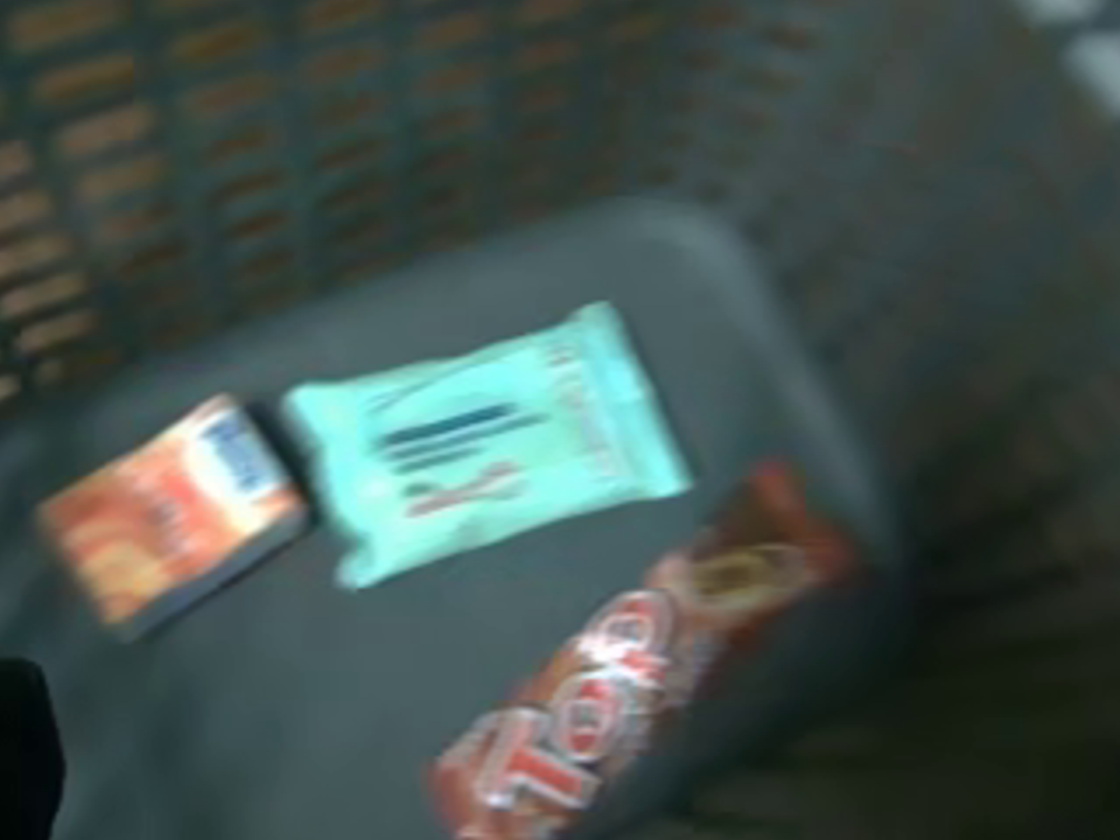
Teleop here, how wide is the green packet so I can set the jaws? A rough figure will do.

7 centimetres

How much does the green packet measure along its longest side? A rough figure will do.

14 centimetres

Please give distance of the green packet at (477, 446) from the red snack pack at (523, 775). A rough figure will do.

12 centimetres

